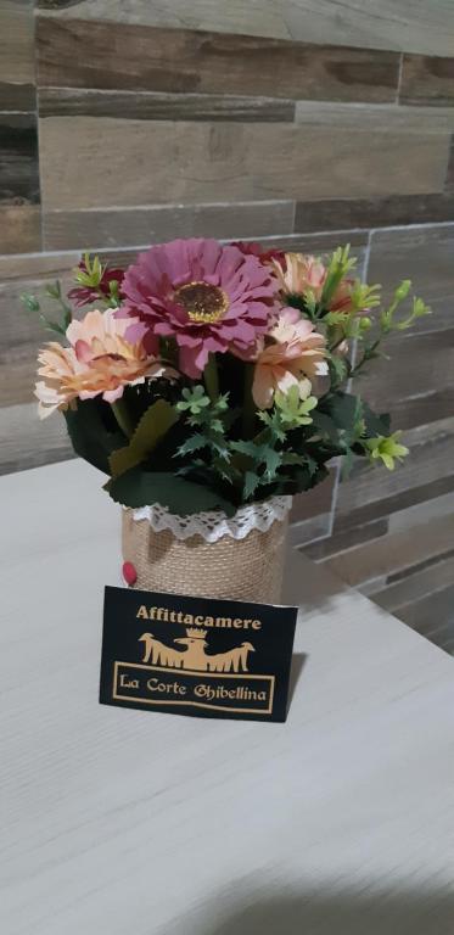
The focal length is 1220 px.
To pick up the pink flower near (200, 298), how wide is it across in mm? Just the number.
64
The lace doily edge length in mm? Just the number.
71
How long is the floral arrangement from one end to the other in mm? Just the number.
180
